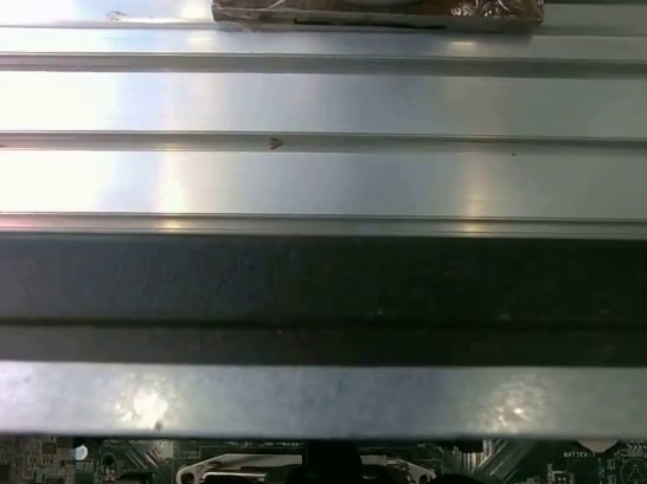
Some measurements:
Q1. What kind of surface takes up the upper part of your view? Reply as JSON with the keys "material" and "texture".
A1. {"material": "metal", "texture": "grooved"}

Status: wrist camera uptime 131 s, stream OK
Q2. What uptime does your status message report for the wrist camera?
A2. 131 seconds

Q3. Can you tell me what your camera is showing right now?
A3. I see a shiny grooved metal surface with a dark band and a metal bar running across it, part of a green circuit board at the bottom, and part of a brown object at the top.

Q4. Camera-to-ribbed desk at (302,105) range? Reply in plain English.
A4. That's 23.2 cm.

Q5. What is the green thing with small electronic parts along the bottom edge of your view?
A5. It is a circuit board, seen only in part.

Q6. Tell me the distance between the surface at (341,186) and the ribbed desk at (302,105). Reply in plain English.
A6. That's roughly 4.4 cm.

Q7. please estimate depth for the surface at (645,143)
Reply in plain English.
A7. 24.1 cm, roughly.

